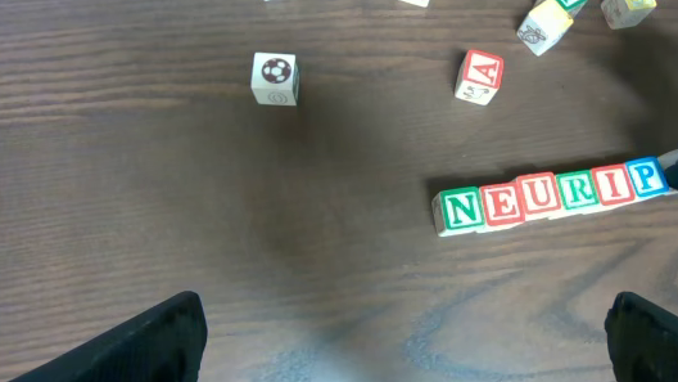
How far is the green-lettered block at (457, 202) from where the fingertips are? In meters, please.
0.206
What's the lateral misalignment of the cube at (275, 73) relative to the jaws? In meters, please. Count right as positive.
-0.094
How far must the end effector move forward until its tips are level with the cube at (275, 73)? In meters, please.
0.237
